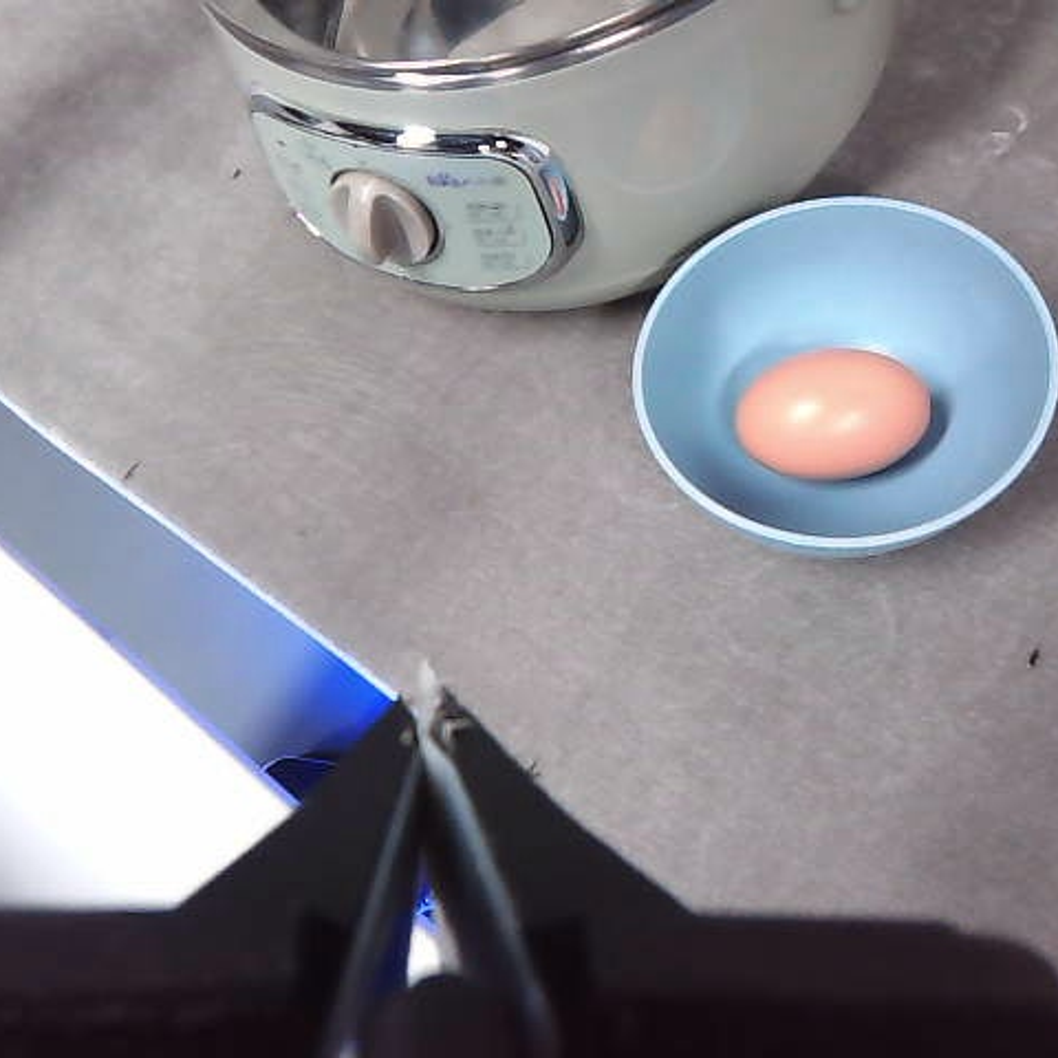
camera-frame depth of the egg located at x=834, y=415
32.1 centimeters
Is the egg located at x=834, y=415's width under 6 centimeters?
yes
